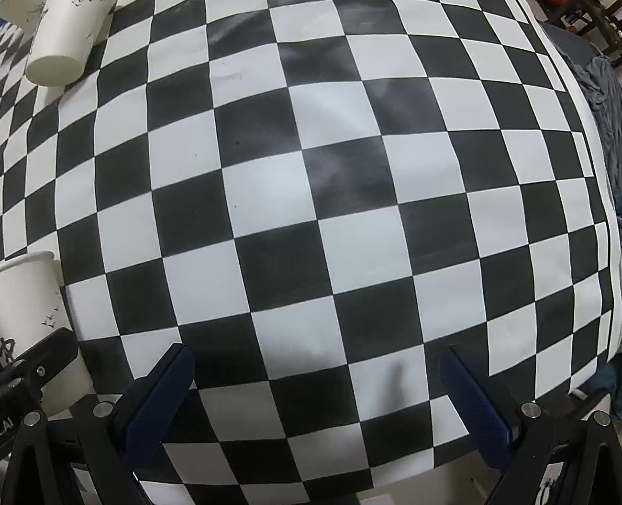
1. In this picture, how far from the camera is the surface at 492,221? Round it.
16 centimetres
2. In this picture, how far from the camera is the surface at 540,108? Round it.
17 centimetres
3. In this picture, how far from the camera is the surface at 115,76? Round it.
16 centimetres
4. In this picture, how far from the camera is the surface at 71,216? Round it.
16 centimetres
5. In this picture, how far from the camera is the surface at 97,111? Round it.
16 centimetres
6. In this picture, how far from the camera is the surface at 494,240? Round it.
16 centimetres
